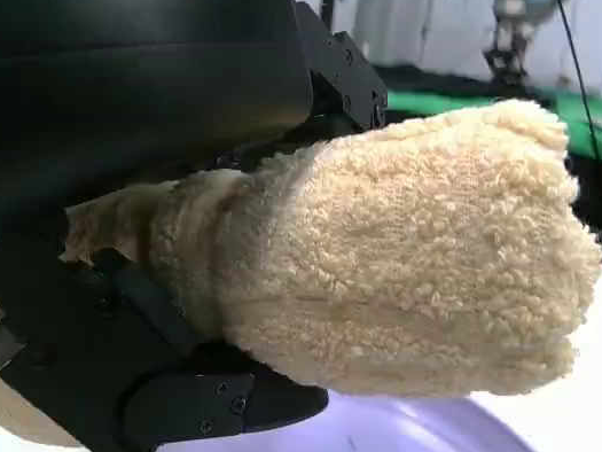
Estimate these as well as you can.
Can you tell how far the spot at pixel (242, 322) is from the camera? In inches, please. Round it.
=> 4 inches
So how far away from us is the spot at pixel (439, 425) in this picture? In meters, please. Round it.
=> 0.23 meters
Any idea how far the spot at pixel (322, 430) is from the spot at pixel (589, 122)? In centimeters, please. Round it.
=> 72 centimeters
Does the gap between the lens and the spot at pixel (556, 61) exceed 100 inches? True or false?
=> false
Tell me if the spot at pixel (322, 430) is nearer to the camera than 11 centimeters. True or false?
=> false
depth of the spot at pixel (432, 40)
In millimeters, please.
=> 1662 millimeters
